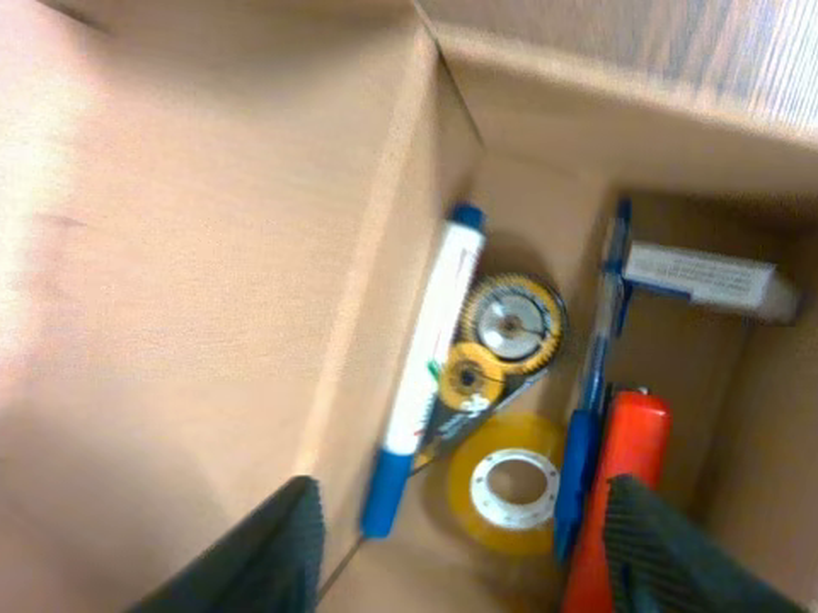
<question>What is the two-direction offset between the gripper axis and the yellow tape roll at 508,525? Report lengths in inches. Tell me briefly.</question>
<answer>Go 0.7 in right and 4.3 in down.</answer>
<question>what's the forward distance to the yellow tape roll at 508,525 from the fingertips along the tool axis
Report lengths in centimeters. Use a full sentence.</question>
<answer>The remaining forward travel before the fingers are even with the yellow tape roll at 508,525 is 9.6 cm.</answer>
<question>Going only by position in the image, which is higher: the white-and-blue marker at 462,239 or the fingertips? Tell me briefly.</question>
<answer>In the image, the white-and-blue marker at 462,239 appears higher than the fingertips.</answer>
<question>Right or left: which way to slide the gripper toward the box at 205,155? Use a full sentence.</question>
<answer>Compared with the jaws, the box at 205,155 is off to the left.</answer>
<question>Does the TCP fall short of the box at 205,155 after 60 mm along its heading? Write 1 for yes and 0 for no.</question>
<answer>1</answer>
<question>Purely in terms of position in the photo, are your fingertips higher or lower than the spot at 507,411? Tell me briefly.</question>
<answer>The fingertips are lower in the photo.</answer>
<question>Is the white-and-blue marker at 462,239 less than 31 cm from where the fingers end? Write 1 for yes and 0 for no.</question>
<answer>1</answer>
